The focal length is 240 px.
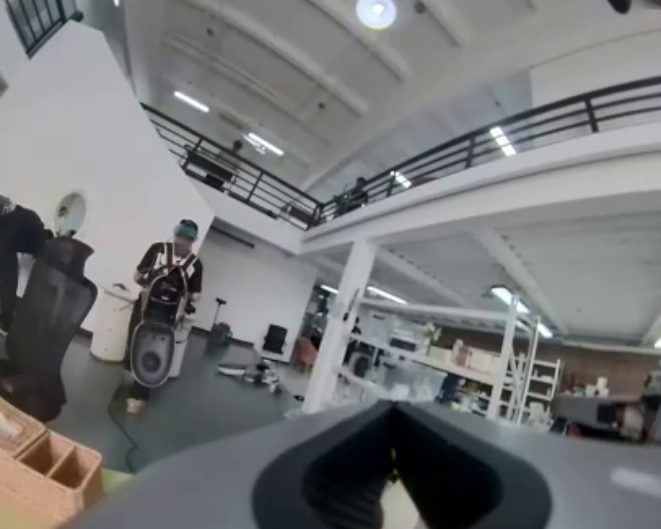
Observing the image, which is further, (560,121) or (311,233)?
(311,233)

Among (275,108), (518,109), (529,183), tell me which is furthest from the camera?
(275,108)

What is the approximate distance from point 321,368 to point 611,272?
12.464 feet

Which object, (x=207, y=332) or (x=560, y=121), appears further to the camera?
(x=207, y=332)

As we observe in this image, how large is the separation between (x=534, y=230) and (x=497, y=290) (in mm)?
1145

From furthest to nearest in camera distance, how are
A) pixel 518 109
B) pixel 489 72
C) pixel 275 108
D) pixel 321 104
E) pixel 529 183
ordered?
1. pixel 275 108
2. pixel 321 104
3. pixel 518 109
4. pixel 489 72
5. pixel 529 183

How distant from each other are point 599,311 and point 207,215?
21.148ft

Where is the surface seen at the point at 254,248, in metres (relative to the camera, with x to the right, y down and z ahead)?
(-1.782, -0.387, 5.822)

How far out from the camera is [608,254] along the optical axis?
156.0 cm

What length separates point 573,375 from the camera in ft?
11.667

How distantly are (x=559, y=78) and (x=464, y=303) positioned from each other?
4574mm

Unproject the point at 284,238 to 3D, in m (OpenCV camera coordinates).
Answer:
(-0.962, -0.539, 5.133)

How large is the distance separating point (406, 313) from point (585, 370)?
5345mm

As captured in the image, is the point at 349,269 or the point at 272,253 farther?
the point at 272,253

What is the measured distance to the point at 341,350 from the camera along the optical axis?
2892 millimetres

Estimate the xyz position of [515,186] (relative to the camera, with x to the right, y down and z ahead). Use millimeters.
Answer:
(1382, -635, 1497)

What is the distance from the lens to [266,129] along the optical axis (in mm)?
7171

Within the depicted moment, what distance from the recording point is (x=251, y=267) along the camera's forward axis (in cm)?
578.1

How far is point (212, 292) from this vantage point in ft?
17.655

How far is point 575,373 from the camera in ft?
11.616

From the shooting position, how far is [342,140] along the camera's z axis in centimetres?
633.8

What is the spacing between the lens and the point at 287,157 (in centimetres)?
798.9

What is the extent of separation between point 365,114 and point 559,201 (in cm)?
566.3
